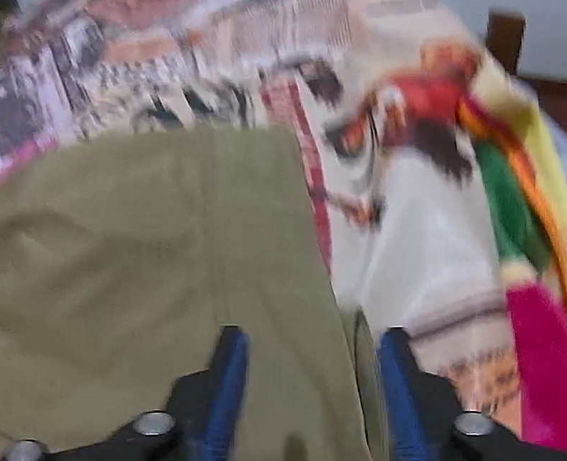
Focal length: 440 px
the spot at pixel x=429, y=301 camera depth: 22.4 cm
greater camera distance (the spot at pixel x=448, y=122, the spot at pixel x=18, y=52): The spot at pixel x=18, y=52
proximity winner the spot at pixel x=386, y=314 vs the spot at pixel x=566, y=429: The spot at pixel x=566, y=429
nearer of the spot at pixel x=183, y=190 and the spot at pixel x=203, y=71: The spot at pixel x=183, y=190
